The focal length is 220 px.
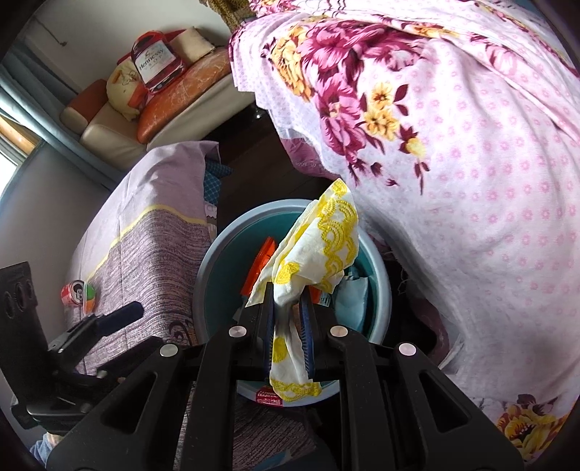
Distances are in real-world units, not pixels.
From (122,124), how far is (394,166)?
133.7 centimetres

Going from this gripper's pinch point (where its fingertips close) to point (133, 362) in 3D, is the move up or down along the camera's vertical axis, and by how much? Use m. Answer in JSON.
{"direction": "down", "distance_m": 0.039}

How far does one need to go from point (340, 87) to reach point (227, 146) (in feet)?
3.75

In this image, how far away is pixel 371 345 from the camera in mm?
72

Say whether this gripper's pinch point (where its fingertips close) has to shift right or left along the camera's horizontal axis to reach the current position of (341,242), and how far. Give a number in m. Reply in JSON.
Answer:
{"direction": "right", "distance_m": 0.026}

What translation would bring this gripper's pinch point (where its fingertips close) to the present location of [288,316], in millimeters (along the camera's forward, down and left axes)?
(-26, 3, 0)

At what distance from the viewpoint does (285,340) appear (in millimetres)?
102

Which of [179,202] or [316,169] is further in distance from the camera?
[316,169]

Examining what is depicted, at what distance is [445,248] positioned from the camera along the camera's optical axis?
15.1 cm

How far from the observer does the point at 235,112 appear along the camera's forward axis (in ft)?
3.31

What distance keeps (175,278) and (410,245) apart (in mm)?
285

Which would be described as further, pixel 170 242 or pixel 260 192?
pixel 260 192

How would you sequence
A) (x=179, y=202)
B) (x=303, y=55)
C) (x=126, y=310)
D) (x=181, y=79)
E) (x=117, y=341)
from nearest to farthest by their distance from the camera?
(x=126, y=310) → (x=303, y=55) → (x=117, y=341) → (x=179, y=202) → (x=181, y=79)

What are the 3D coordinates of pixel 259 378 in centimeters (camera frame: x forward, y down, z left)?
(6.4, 4.9, 0.9)

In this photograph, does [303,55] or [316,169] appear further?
[316,169]

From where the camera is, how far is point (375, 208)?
250 mm

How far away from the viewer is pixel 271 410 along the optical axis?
22.2cm

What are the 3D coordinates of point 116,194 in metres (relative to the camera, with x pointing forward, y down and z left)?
(0.417, -0.096, 0.411)

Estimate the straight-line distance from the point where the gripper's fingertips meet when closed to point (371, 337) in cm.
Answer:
10.6

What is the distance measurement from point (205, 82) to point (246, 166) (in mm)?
482

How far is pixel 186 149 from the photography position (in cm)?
41.7

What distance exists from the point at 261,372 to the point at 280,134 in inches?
20.52

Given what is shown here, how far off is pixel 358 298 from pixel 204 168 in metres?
0.40

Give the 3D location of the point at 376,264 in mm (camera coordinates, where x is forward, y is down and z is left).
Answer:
(197, 29, -85)

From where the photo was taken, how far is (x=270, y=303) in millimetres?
98

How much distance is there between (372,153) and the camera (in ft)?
0.65

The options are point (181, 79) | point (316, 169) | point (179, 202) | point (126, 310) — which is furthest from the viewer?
point (181, 79)
